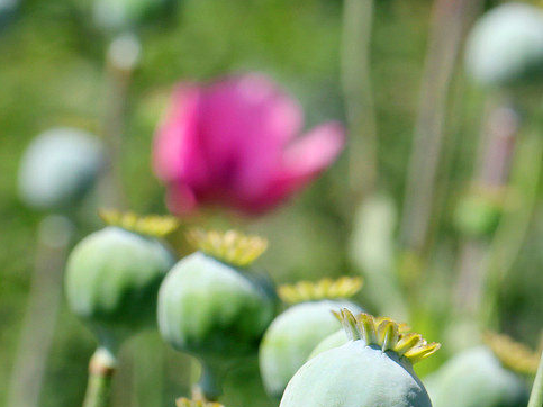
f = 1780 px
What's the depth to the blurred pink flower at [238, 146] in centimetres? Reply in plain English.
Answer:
Close to 94.3 centimetres.
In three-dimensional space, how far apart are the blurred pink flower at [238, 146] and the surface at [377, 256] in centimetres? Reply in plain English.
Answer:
About 11.0 centimetres, straight-line.
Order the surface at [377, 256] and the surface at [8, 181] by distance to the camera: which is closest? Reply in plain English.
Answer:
The surface at [377, 256].
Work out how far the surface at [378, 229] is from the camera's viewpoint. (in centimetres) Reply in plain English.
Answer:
Looks like 88.7 centimetres.
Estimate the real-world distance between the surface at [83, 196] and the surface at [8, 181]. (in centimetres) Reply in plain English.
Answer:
Just about 48.6 centimetres.
